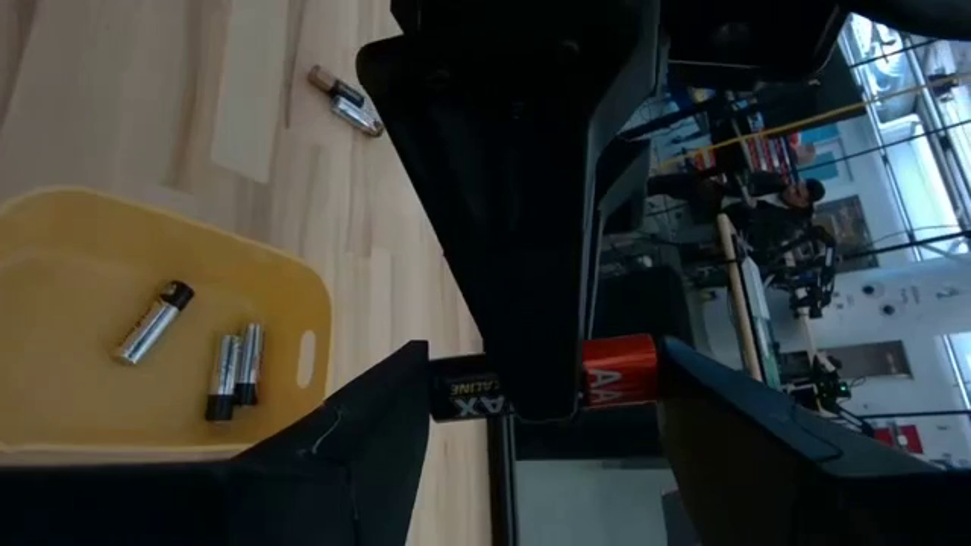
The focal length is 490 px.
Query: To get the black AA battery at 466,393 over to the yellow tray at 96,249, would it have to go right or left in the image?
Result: left
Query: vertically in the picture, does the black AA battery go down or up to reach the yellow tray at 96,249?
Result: up
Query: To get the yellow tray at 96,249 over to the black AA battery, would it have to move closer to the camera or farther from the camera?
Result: closer
